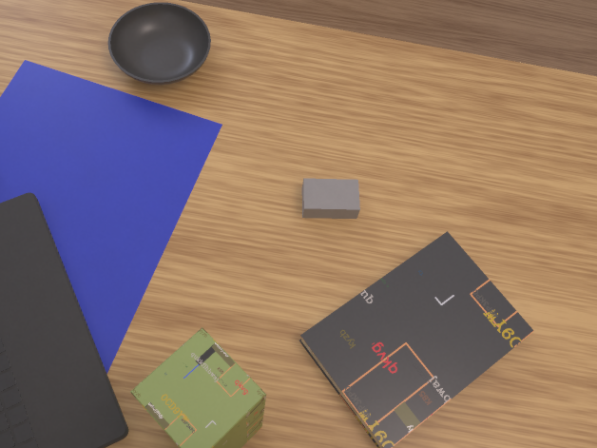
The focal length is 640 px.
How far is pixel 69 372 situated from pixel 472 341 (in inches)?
16.86

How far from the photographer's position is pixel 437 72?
0.877m

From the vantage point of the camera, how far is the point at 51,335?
0.679m

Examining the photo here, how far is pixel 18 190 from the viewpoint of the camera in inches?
29.89

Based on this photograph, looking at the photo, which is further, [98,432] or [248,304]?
[248,304]

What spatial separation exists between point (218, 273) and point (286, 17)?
113.5cm

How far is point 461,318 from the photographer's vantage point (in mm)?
707

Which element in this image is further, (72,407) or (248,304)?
(248,304)

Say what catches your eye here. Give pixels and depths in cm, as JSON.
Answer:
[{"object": "box", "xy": [203, 402], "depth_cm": 48.3}, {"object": "bowl", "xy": [159, 43], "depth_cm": 85.9}, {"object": "block", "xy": [330, 198], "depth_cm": 75.5}, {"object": "book", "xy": [414, 340], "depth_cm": 69.3}]

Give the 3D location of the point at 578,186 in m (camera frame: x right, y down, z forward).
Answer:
(0.359, -0.048, 0.816)

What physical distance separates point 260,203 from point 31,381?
316 mm

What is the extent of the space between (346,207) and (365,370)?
19.0cm

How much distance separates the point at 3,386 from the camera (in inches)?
25.73

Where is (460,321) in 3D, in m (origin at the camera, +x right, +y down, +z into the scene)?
(0.179, 0.108, 0.705)

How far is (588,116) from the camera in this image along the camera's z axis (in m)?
0.864

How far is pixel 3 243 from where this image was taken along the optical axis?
718 millimetres

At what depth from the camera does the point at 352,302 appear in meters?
0.706
